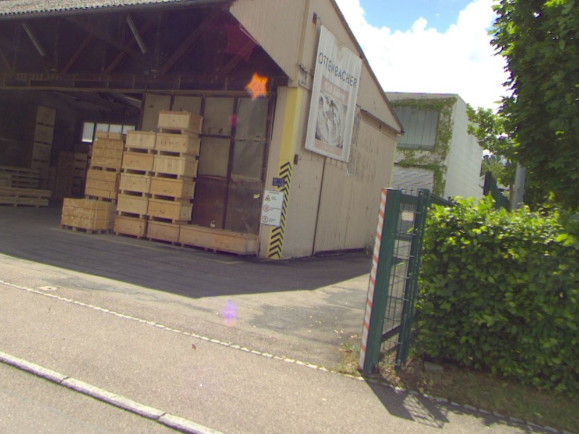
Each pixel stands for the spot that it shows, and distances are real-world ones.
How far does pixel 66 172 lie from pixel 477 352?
2623cm

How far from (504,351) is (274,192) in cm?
973

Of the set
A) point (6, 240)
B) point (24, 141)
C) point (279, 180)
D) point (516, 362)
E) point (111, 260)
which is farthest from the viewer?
point (24, 141)

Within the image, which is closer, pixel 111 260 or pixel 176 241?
pixel 111 260

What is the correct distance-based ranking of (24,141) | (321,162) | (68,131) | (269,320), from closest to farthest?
(269,320) < (321,162) < (24,141) < (68,131)

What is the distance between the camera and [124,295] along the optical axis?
307 inches

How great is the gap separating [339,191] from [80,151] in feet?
55.0

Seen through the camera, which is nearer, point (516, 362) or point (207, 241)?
point (516, 362)

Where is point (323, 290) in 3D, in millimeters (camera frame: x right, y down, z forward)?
(611, 1352, 11123)

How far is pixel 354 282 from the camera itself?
13.1 metres

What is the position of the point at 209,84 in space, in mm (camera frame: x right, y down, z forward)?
(-2261, -3567, 15890)

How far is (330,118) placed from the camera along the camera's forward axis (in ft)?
55.3

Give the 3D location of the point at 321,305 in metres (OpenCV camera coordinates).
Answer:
(0.49, 1.37, 9.37)

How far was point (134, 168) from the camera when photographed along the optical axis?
15841 millimetres

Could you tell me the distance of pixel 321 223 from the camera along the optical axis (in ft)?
56.3

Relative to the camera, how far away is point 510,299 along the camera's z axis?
570 centimetres

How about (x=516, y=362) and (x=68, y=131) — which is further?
(x=68, y=131)

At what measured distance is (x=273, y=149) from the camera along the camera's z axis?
1510 centimetres

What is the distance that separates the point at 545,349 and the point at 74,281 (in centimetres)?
625

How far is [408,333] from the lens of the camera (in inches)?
226

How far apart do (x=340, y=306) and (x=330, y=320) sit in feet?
4.24

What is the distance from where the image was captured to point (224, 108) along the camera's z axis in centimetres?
1565

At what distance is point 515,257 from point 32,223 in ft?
48.8
